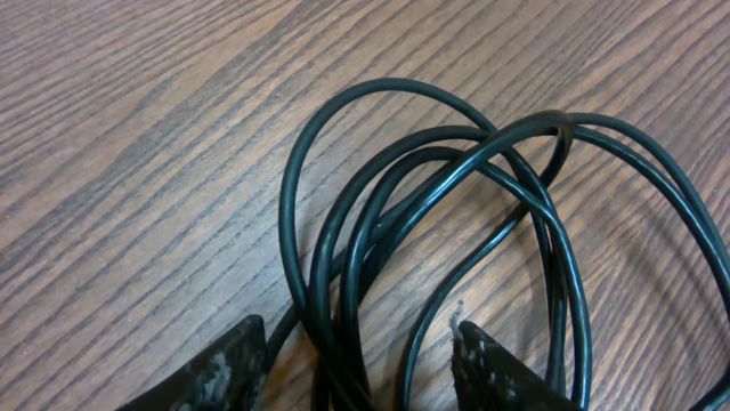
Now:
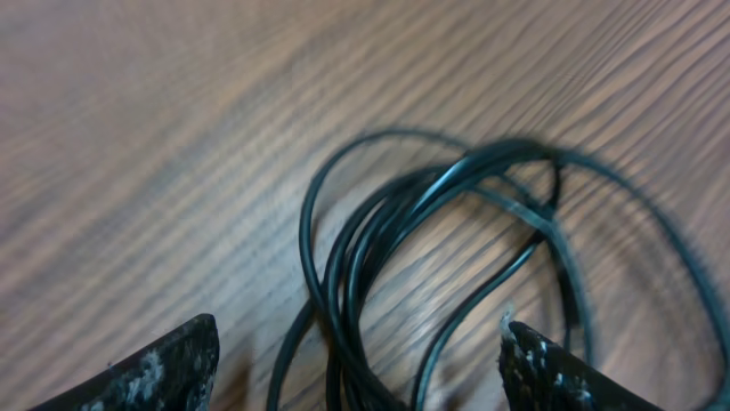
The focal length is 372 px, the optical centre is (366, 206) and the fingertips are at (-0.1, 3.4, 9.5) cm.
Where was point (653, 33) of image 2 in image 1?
[656, 7]
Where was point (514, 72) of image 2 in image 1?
[515, 43]
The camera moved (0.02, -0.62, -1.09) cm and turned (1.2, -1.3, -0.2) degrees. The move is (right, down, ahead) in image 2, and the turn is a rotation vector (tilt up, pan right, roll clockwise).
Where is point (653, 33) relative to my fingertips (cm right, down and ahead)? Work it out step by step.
Same point in image 1: (656, 7)
Lens distortion: small
Without the rotation = (656, 7) rotated by (-1.2, 1.3, 0.2) degrees = (667, 14)
Parallax in y = 14 − 33 = -19 px
Pixels from centre = 14 − 206 = -192 px
Depth = (focal length × move down − pixels from centre × move ahead) / parallax = (372 × (-0.62) − (-192) × (-1.09)) / (-19) = (-230.64 − 209.28) / (-19) = -439.92 / (-19) = 23.2 cm
Right of the camera ≈ 18.1 cm
Down from the camera ≈ -10.9 cm
From the fingertips = (right, down, depth) − fingertips = (18.1, -10.9, 23.2) − (-0.1, 3.4, 9.5) = (18.2, -14.3, 13.7) cm
Between the fingers? no
